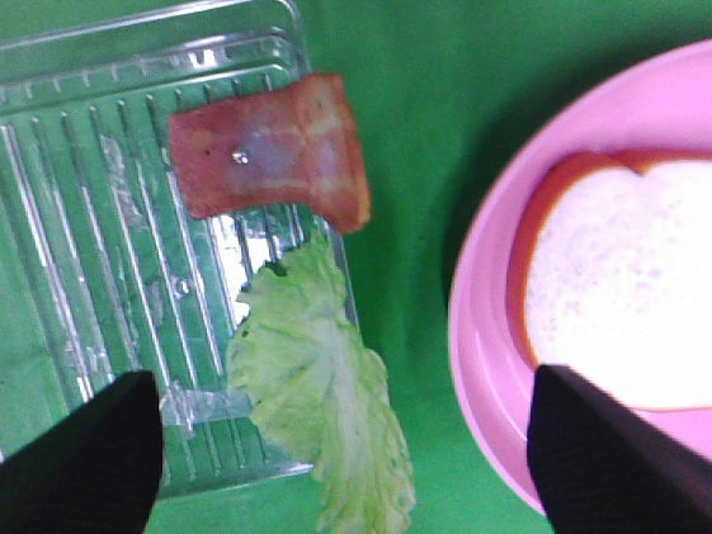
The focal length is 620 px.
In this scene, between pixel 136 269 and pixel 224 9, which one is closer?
pixel 224 9

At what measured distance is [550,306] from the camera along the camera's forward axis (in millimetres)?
240

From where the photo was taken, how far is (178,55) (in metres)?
0.231

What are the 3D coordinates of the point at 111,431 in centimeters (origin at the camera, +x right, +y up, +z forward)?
(-3.7, -2.5, 9.6)

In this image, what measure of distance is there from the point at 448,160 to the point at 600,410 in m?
0.160

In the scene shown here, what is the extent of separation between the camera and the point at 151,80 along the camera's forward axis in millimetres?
233

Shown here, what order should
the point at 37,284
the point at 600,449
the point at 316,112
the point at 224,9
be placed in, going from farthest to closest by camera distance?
the point at 37,284 > the point at 224,9 > the point at 316,112 > the point at 600,449

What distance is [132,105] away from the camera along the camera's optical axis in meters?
0.235

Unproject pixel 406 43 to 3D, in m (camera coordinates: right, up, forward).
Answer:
(0.019, 0.084, 0.234)

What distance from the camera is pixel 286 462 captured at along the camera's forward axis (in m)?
0.276

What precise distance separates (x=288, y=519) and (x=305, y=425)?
5.3 cm

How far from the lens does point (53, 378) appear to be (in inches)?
10.27

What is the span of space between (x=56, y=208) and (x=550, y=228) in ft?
0.619

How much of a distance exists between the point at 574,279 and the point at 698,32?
105mm

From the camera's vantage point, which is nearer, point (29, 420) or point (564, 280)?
point (564, 280)

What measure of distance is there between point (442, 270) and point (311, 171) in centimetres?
8.8

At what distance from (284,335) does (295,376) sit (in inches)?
0.73

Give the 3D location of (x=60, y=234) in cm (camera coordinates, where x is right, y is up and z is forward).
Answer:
(-11.6, 1.3, 24.5)

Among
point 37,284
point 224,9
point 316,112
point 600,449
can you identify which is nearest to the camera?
point 600,449

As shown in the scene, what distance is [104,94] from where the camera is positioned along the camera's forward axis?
0.233m

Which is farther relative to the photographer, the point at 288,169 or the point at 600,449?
the point at 288,169

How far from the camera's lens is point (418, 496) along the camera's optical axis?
28.5cm

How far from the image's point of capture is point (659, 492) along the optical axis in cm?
7.9
